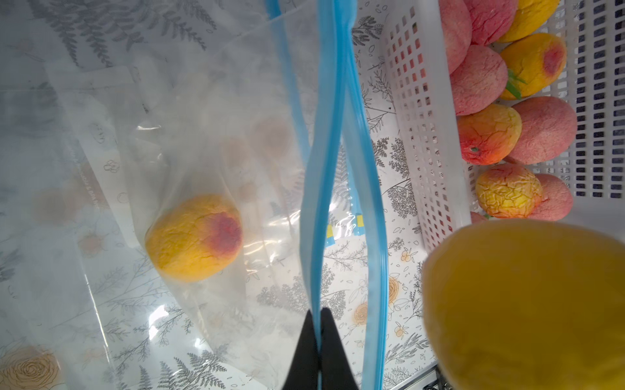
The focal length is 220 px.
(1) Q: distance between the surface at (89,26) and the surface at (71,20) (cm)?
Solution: roughly 1.1cm
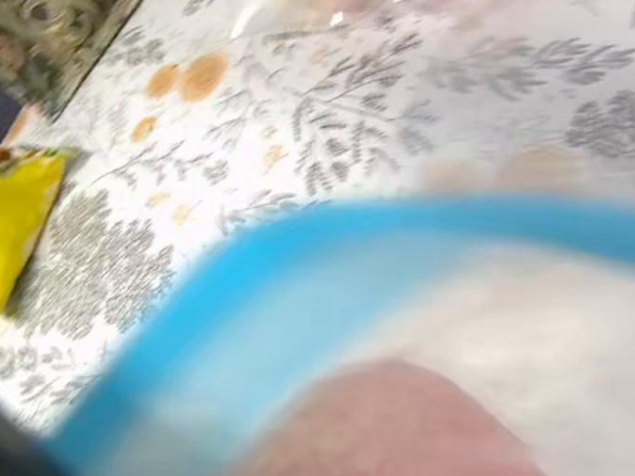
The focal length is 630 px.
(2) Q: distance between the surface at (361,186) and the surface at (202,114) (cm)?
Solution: roughly 15.2cm
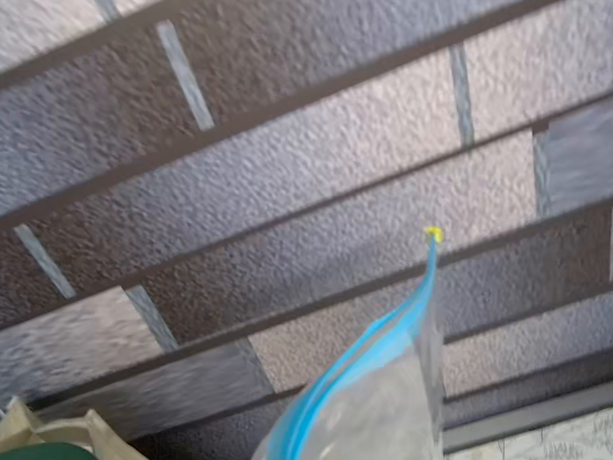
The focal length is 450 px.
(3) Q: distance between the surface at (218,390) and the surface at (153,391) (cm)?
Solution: roughly 6.4cm
